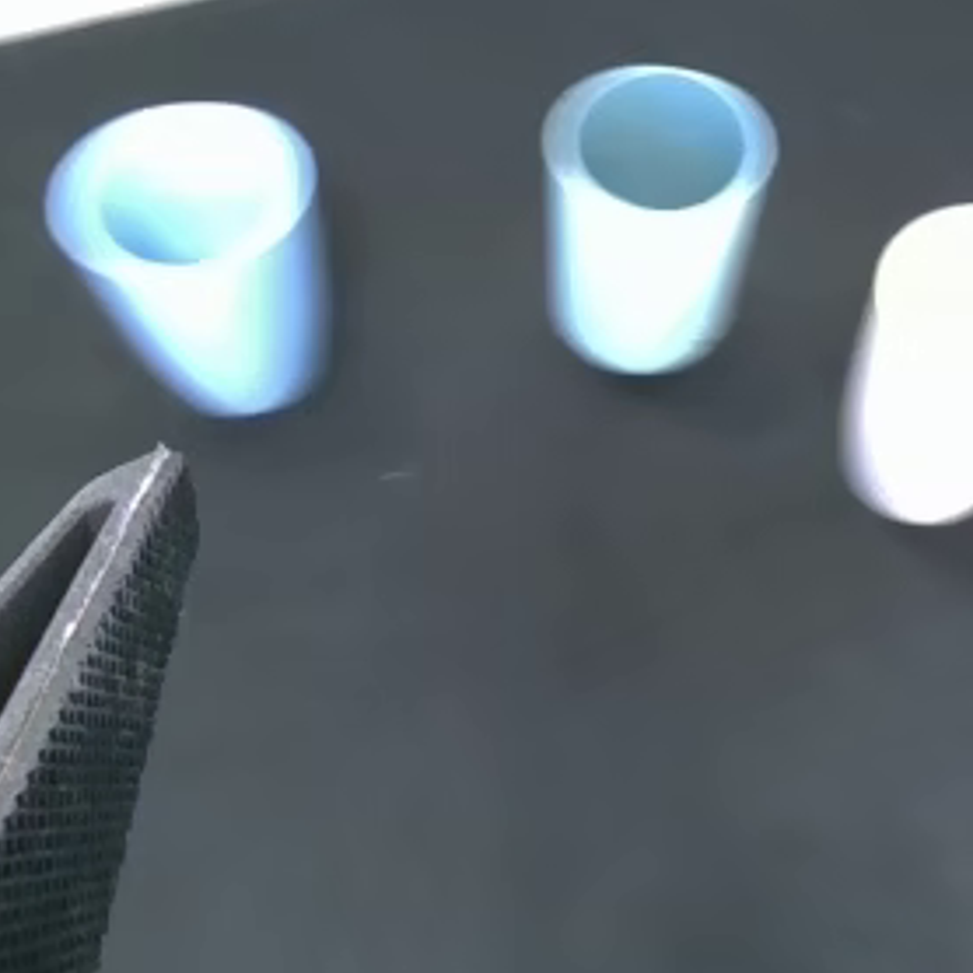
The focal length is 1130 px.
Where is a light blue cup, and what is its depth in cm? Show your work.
Location: (180, 197)
Edges: (170, 105), (206, 411)
Size in pixels = √((206 − 170)² + (411 − 105)²) = 308 px
True size ≈ 11.3 cm
Distance from the camera = focal length × true size ÷ size in pixels = 1130 × 11.3 ÷ 308 = 41.5 cm
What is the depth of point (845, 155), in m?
0.508
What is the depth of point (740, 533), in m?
0.429
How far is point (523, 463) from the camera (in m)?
0.447
